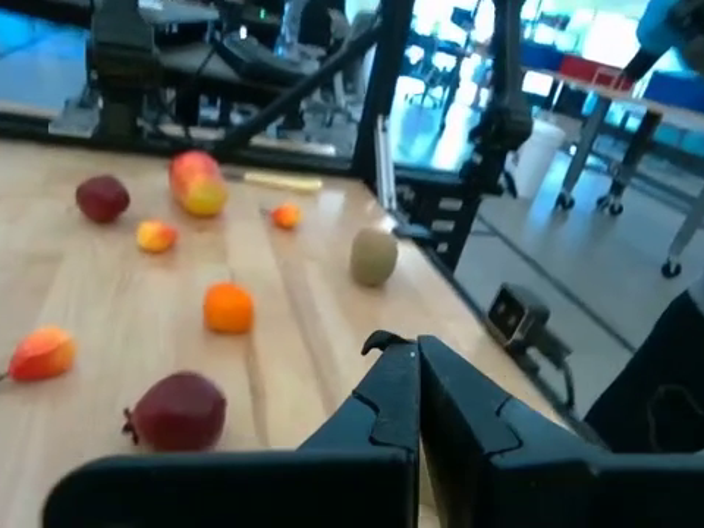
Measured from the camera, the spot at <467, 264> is 272.8 cm away.
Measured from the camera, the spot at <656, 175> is 409.4 cm away.
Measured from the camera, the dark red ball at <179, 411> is 25.0 cm away.
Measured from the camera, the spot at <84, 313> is 36.2 cm away.
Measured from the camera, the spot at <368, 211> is 67.2 cm away.
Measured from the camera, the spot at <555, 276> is 283.6 cm away.
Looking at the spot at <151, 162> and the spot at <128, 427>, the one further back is the spot at <151, 162>.
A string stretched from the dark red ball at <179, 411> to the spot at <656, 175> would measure 482.9 cm.
